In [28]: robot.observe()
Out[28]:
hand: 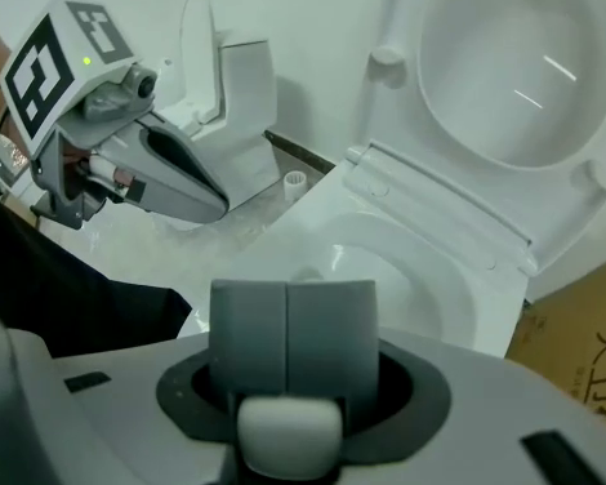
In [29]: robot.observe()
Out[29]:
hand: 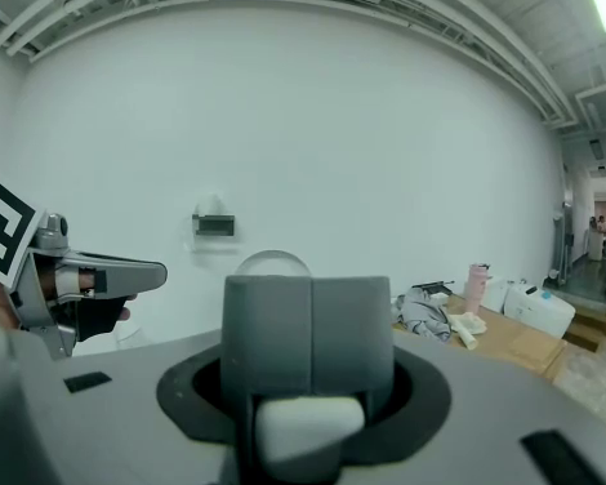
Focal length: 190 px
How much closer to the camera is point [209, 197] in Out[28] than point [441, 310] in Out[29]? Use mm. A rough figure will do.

576 mm.

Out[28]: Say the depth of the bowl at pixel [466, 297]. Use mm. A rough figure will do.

218 mm.

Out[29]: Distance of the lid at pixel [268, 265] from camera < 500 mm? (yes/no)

No.

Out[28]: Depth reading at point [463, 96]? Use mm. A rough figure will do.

179 mm.

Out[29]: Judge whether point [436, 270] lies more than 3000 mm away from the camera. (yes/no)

No.

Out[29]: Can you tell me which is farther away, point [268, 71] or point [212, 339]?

Point [268, 71].

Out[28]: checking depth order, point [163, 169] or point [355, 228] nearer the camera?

Point [163, 169].

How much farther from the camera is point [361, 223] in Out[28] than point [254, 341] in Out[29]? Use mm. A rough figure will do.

238 mm.

